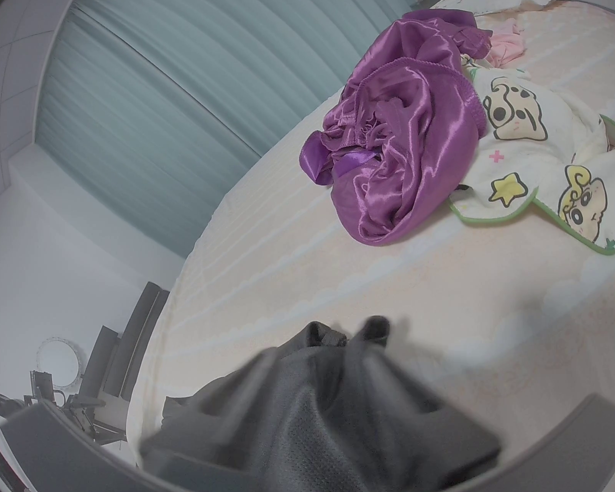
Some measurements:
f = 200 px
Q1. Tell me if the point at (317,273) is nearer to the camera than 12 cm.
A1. Nope.

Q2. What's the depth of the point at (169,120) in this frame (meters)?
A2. That's 1.172 m.

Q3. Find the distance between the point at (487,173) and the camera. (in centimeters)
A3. The camera is 8.3 cm from the point at (487,173).

